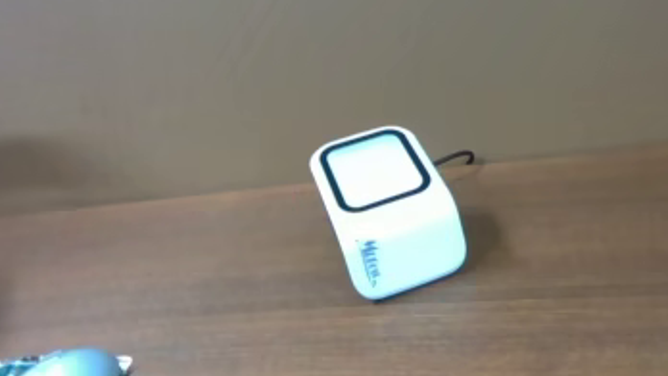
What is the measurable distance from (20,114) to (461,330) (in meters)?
0.61

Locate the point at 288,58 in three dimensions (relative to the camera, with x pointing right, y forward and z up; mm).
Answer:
(-42, 643, 130)

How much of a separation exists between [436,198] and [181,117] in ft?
1.21

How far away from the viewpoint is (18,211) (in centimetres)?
86.4

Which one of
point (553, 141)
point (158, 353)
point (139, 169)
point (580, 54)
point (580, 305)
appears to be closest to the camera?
point (580, 305)

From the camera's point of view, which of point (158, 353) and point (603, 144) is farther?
point (603, 144)

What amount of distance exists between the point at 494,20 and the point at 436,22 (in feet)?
0.18

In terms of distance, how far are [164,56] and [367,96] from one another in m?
0.22

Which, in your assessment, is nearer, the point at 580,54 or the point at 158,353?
the point at 158,353

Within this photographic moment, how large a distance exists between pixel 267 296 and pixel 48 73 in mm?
408

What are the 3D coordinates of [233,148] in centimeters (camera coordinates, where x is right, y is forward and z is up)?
(-10.6, 71.4, 4.3)

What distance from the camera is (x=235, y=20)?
25.24 inches

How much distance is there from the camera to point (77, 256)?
2.244 feet

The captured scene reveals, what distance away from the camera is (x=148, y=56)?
0.69m

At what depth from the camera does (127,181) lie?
2.566ft

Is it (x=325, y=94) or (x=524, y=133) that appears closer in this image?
(x=524, y=133)

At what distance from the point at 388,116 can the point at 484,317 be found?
28.5 cm

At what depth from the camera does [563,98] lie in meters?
0.57

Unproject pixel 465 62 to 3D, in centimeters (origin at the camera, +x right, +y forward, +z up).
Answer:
(12.7, 58.6, 12.1)

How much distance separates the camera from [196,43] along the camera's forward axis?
2.192ft

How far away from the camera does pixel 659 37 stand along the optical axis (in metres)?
0.52

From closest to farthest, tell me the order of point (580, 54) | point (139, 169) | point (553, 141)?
1. point (580, 54)
2. point (553, 141)
3. point (139, 169)

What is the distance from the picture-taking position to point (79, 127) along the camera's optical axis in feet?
2.52
